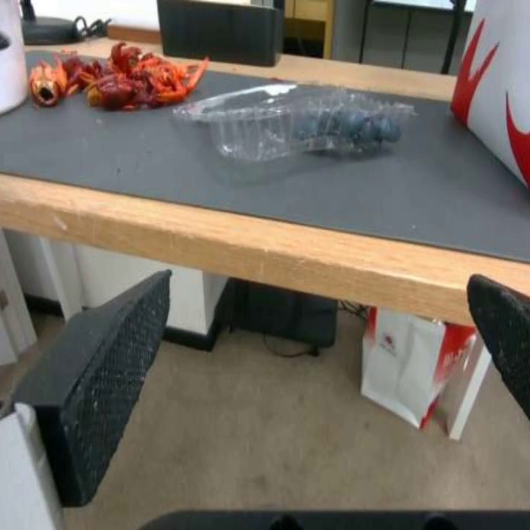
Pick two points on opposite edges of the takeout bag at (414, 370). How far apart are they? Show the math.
Real size: about 26.1 cm
Edge pixels: (362, 360), (448, 377)
Size in pixels = sqrt((448 - 362)^2 + (377 - 360)^2) = 88 px
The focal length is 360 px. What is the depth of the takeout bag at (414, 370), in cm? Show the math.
Depth = focal length * real size / size in pixels = 360 * 26.1 / 88 = 106.8 cm
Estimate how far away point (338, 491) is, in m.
1.019
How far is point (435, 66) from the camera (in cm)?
268.6
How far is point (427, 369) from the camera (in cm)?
105.4
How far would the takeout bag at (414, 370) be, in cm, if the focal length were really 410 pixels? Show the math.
Depth = focal length * real size / size in pixels = 410 * 26.1 / 88 = 121.6 cm
